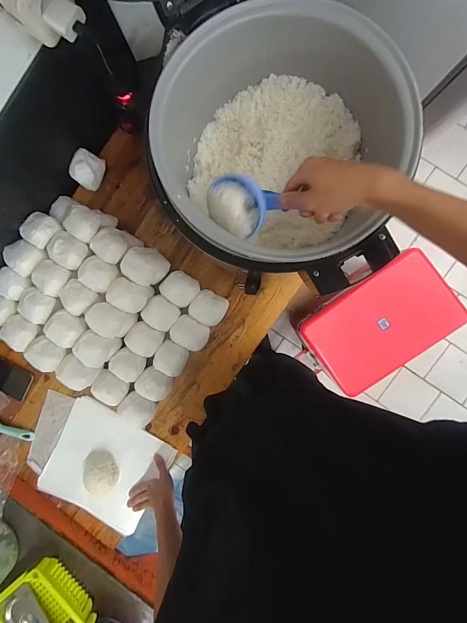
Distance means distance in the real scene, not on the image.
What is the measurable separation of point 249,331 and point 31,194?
576 millimetres

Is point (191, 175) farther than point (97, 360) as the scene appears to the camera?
No

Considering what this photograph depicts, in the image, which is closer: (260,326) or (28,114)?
(28,114)

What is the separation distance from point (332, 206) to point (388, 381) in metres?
1.306

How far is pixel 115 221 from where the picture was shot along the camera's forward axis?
28.62 inches

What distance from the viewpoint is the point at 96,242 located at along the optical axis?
0.673 m

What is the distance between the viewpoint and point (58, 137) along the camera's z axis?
607 mm

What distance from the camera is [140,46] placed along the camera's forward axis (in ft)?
2.099

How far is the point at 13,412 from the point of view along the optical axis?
2.551ft

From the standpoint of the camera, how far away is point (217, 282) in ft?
2.475

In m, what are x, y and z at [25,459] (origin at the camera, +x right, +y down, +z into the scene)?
(-0.524, 0.369, 0.771)

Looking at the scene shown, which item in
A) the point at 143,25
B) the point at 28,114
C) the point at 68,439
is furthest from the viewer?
the point at 68,439

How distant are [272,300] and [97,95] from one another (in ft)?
1.915

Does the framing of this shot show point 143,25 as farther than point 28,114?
Yes

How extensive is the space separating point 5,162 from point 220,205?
441 millimetres

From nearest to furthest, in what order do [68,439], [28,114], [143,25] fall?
[28,114] < [143,25] < [68,439]

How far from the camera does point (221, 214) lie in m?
0.456

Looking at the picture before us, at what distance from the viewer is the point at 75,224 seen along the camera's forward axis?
25.51 inches

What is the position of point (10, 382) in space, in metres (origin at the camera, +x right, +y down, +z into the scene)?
(-0.725, 0.229, 0.980)

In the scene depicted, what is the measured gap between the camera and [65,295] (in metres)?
0.684

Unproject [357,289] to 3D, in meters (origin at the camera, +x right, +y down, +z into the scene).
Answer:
(0.423, -0.080, 1.106)

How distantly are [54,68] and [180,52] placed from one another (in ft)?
0.911

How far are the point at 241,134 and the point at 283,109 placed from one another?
84 mm
